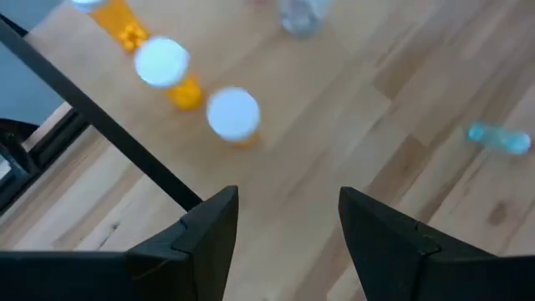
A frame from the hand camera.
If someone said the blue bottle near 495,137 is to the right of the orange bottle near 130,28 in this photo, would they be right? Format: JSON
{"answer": "yes"}
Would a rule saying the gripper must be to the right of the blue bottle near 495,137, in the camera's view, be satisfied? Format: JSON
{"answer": "no"}
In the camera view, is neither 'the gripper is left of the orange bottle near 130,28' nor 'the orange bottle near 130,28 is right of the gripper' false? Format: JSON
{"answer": "no"}
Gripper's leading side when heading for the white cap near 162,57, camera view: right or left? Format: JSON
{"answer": "left"}
